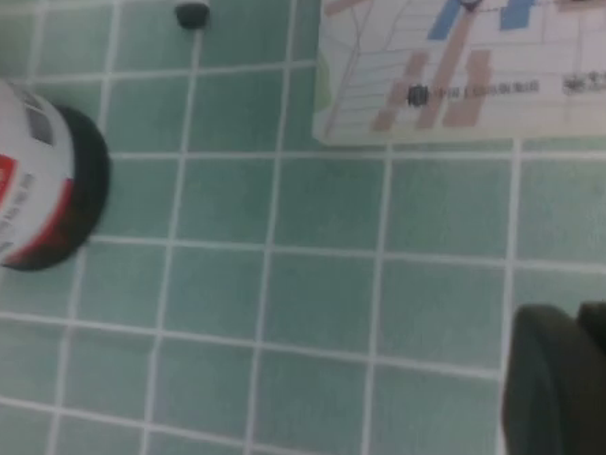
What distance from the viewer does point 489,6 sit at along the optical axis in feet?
1.023

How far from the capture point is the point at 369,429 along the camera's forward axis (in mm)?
309

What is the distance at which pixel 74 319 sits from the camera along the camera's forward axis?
1.202ft

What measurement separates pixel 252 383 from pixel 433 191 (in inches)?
4.08

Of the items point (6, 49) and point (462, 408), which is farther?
point (6, 49)

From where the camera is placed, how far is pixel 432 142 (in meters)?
0.321

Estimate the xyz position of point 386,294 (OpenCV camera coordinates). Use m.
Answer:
(0.031, 0.026, 0.316)

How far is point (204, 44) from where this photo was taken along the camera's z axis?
36.4 centimetres

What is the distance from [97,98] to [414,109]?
153 mm

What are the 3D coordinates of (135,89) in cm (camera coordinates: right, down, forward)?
(-7.7, -6.4, 37.4)

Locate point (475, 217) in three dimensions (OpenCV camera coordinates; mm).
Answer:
(63, -4, 310)

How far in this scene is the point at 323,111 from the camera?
33.5cm

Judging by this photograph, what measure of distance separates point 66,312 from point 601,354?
12.00 inches

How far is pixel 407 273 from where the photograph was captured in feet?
1.034

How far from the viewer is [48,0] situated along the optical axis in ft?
1.329

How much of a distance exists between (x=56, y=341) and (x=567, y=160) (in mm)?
229

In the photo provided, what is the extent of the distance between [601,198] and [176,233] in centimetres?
16.8

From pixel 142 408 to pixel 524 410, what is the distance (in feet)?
0.851

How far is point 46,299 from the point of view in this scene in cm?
37.4
